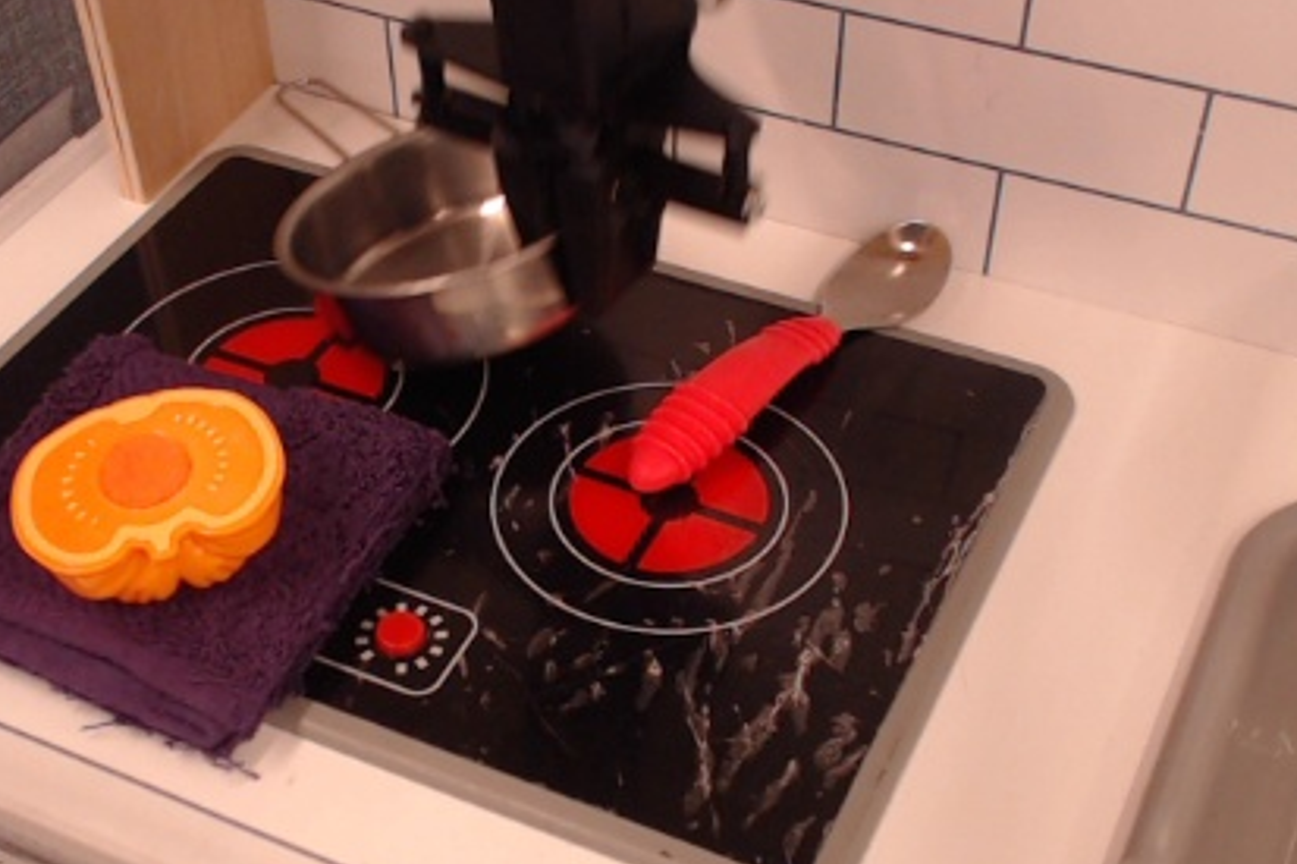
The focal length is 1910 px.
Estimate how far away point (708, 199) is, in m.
0.460
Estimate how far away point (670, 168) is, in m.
0.462
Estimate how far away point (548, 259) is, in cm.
49.8
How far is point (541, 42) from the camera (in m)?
0.446
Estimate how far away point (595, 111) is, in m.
0.452
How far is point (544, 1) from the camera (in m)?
0.436
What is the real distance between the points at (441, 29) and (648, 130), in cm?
6.0
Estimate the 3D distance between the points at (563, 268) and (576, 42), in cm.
8.0
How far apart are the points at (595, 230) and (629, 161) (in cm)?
2.2
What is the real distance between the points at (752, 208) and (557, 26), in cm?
6.3
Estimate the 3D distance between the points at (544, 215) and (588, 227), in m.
0.017
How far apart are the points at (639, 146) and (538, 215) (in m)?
0.036
